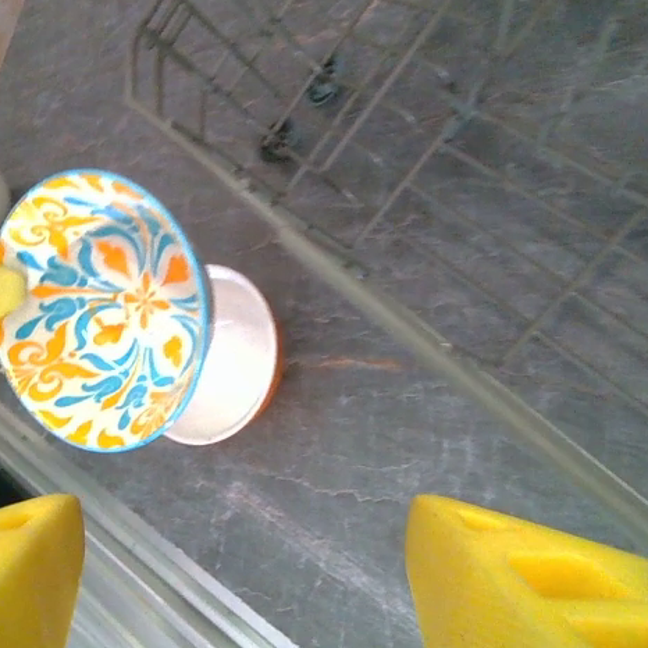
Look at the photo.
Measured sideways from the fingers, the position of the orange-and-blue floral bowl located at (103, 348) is 0.072 m to the left.
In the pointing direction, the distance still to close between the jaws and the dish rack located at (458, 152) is 0.279 m.
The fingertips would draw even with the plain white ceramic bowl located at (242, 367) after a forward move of 0.264 m.
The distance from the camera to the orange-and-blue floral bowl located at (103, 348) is 0.277 m.
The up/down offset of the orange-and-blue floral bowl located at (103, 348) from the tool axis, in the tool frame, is 0.064 m down.
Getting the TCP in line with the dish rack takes 0.133 m to the right and 0.016 m up.
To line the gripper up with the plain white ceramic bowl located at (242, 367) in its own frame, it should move 0.001 m to the left and 0.131 m down.
